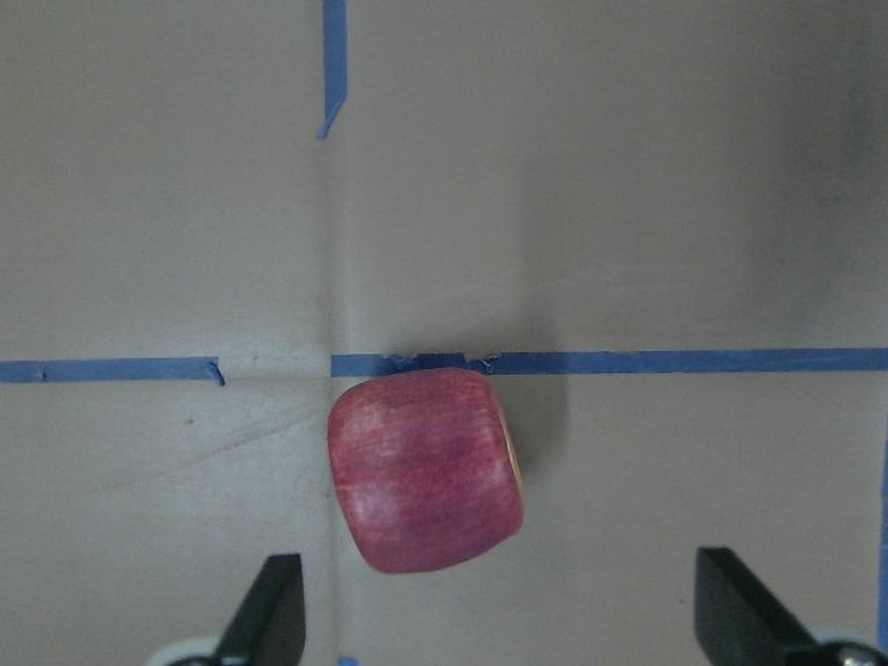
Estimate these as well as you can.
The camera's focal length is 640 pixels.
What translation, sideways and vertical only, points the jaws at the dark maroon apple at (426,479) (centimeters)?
1.9cm to the left, then 0.3cm up.
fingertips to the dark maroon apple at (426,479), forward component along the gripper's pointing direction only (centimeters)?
6.1cm.
